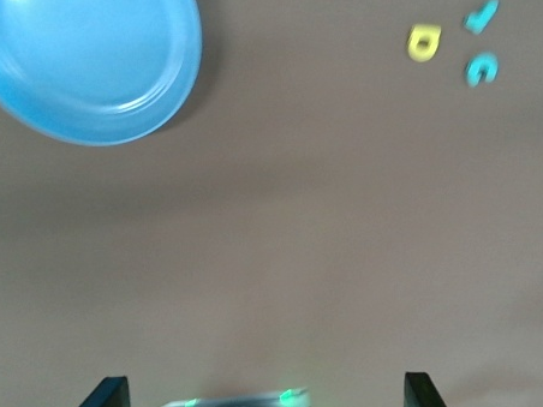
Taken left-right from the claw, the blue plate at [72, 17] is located 177 mm left.
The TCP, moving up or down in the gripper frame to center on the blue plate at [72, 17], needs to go 201 mm up.
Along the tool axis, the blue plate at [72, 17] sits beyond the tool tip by 236 mm.
